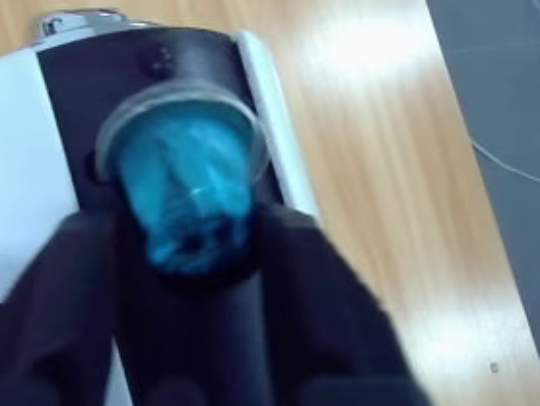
**Question:** depth check: point (39,8) vs the blue capsule at (187,189), which is farther
**Answer:** Point (39,8).

**Question:** Work out which of point (478,309) and point (467,47) is closer to the camera.
**Answer:** Point (478,309).

**Question:** If you measured straight from point (418,84) to the blue capsule at (187,189) with a ruler, what would you get in centimeters? A rough figure will do. Spell it out.
**Answer:** Forty-two centimetres.

